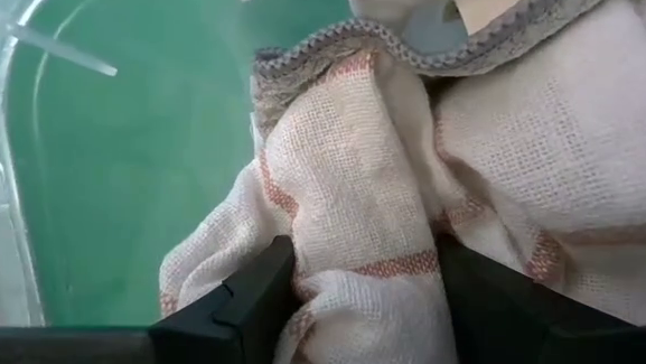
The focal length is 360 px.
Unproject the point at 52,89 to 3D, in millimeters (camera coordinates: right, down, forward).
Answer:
(-140, -48, 189)

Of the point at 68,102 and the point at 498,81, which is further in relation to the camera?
the point at 68,102

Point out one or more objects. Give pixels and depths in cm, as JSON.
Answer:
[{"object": "cream towel", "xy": [506, 156], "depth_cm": 8.6}]

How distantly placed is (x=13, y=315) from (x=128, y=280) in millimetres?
68

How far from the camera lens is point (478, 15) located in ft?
0.287

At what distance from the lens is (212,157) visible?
0.622ft

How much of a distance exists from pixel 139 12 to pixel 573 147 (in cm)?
19.7

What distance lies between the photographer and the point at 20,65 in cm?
18.9

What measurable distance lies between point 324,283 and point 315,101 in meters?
0.045

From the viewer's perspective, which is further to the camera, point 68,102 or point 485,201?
point 68,102

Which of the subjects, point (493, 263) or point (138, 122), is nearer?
point (493, 263)

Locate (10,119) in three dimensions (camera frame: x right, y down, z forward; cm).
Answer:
(-16.3, -3.3, 19.1)

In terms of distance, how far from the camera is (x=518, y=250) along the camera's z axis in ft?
0.300

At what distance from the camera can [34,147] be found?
192mm

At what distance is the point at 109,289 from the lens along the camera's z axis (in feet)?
0.647

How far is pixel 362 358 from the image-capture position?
72 mm

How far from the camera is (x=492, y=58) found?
0.281ft

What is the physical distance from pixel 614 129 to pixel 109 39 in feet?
0.695
